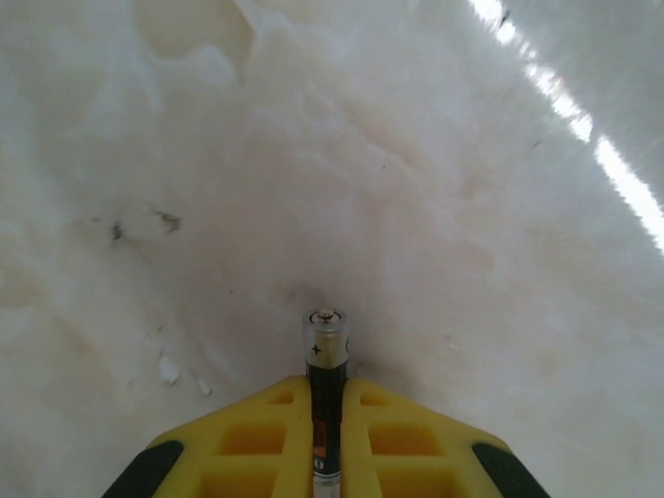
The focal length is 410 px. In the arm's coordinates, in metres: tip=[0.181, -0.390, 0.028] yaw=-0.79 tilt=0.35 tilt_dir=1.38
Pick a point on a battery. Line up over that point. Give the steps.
Battery: pixel (327, 354)
Spot straight below the gripper: (328, 401)
Gap right in the picture ≈ 0.001 m
Gap up in the picture ≈ 0.013 m
Picture right, in the arm's axes = (cos(yaw), sin(yaw)) = (cos(-0.79), sin(-0.79)) = (0.704, -0.710)
Picture up, in the arm's axes = (-sin(yaw), cos(yaw)) = (0.710, 0.704)
Move = gap right × picture right + gap up × picture up = 0.001 × (0.704, -0.710) + 0.013 × (0.710, 0.704) = (0.010, 0.008) m
New position = tip + move = (0.181, -0.390) + (0.010, 0.008) = (0.191, -0.382) m
Length of the move = √(0.010² + 0.008²) = 0.013 m
Lined up already (within 0.02 m)? 0.013 < 0.02, so yes
